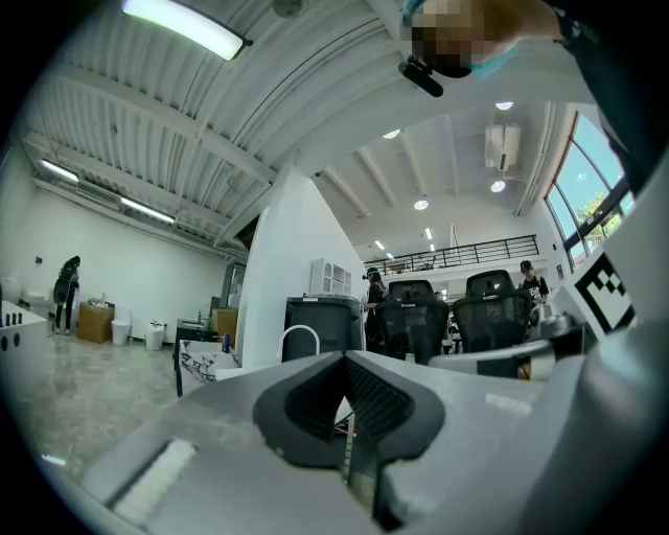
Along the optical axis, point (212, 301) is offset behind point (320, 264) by 0.63 m.
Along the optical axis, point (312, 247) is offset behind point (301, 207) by 1.31 m.
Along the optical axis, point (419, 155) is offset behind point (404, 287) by 2.87 m.
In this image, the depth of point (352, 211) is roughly 6.37 m.
